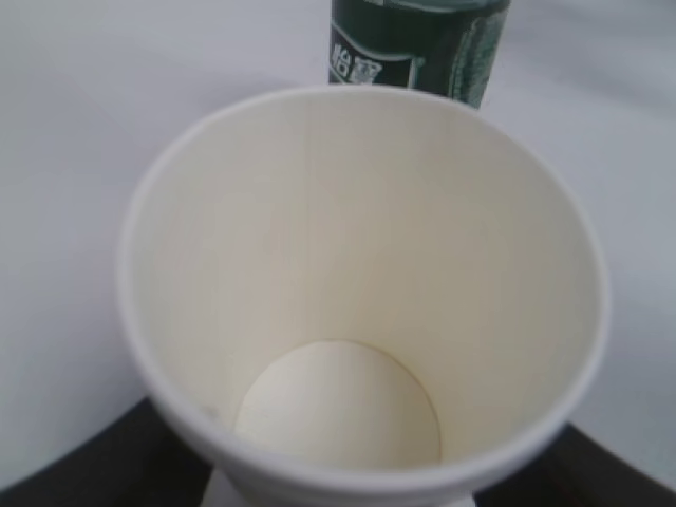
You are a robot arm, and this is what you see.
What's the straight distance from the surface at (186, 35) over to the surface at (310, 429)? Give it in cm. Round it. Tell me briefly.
Straight line: 25 cm.

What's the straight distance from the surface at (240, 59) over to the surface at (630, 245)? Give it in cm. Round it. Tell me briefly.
Straight line: 21 cm.

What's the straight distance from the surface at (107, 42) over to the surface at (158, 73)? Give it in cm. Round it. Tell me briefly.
Straight line: 5 cm.

